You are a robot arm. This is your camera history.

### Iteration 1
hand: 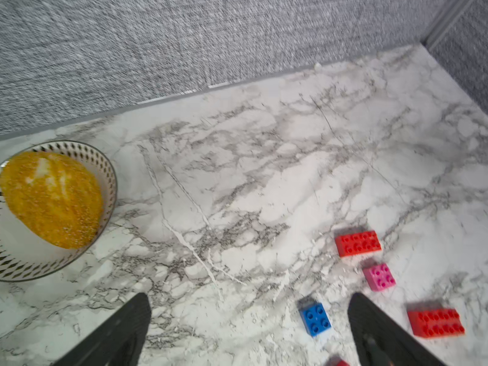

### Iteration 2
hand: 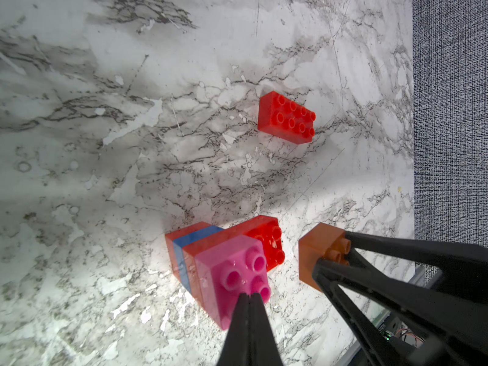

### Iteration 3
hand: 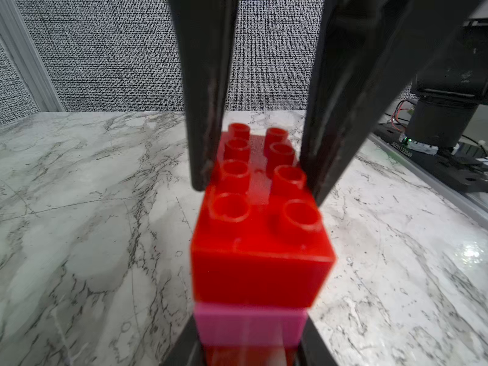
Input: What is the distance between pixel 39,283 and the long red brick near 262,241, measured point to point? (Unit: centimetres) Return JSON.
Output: {"value_cm": 15.3}
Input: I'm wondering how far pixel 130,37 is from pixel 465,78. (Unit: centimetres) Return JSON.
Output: {"value_cm": 60.2}
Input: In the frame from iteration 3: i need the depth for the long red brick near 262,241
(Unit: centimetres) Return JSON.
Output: {"value_cm": 5.1}
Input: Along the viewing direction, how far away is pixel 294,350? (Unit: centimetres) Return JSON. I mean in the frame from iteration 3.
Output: {"value_cm": 6.8}
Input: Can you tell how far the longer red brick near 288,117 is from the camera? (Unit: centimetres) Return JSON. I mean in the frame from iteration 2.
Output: {"value_cm": 19.3}
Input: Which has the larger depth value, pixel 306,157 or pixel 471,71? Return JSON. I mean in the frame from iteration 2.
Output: {"value": "pixel 471,71"}
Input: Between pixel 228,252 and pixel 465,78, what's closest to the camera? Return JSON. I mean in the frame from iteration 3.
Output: {"value": "pixel 228,252"}
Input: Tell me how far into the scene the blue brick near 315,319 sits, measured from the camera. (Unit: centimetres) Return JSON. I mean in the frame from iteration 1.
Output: {"value_cm": 28.0}
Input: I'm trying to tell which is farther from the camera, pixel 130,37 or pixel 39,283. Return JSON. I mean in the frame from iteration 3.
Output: {"value": "pixel 130,37"}
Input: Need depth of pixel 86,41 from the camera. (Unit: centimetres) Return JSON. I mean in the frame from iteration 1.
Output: {"value_cm": 34.0}
